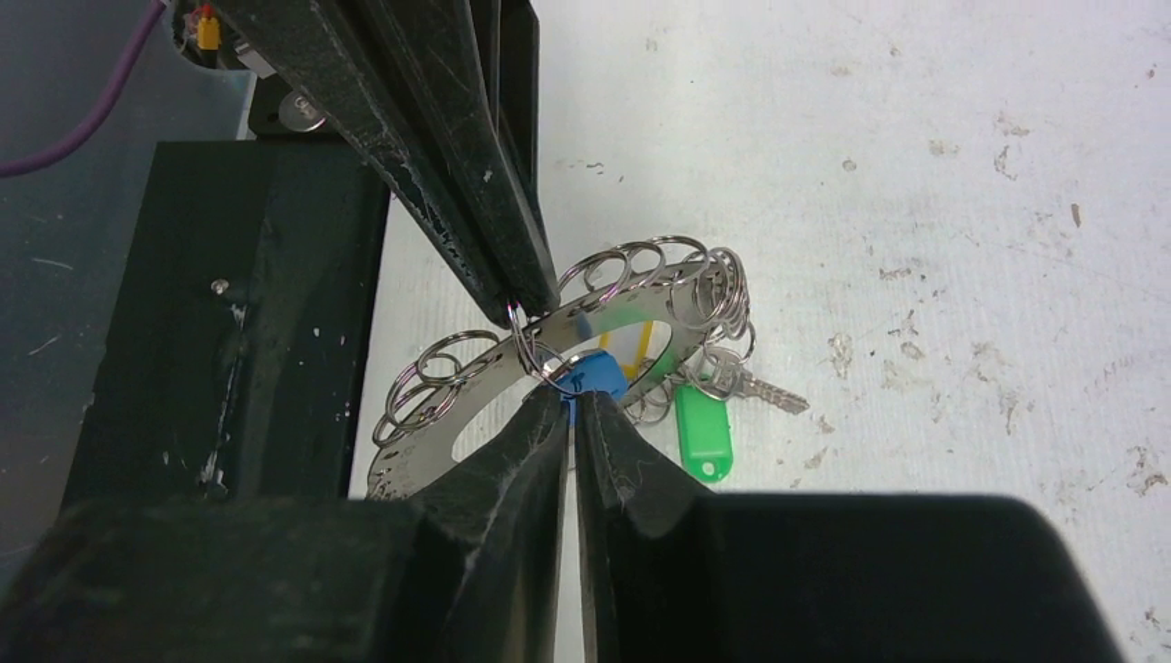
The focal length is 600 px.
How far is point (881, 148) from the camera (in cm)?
30.8
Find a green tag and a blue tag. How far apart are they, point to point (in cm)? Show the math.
Green tag: at (700, 413), depth: about 26.3 cm
Blue tag: at (595, 376), depth: about 14.8 cm
Offset in the image plane: about 5.5 cm
Depth offset = 26.3 - 14.8 = 11.5 cm
Total distance = sqrt(offset in the image plane^2 + depth offset^2) = sqrt(5.5^2 + 11.5^2) = 12.7 cm
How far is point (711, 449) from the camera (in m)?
0.259
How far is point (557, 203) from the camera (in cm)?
31.0
